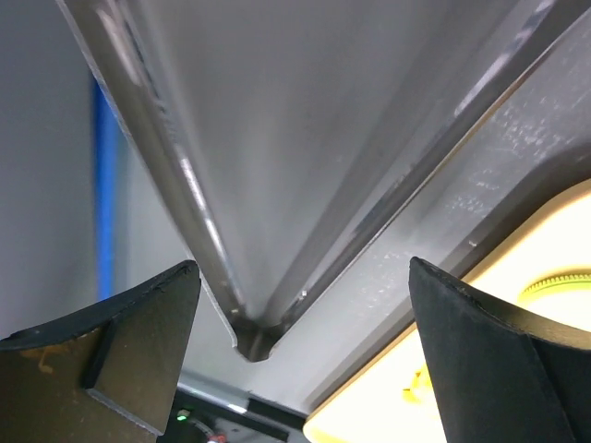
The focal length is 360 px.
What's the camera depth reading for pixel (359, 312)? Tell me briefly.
Close to 198 millimetres.
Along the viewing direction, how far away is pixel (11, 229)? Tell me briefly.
196 millimetres, roughly.
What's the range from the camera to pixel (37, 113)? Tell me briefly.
The camera is 145 millimetres from pixel (37, 113).
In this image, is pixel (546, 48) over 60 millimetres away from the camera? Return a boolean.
True
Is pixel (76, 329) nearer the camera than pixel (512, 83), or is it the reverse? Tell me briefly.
Should be pixel (76, 329).
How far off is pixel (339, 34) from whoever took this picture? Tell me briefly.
That's 112 millimetres.
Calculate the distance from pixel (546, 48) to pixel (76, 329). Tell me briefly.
It's about 142 millimetres.
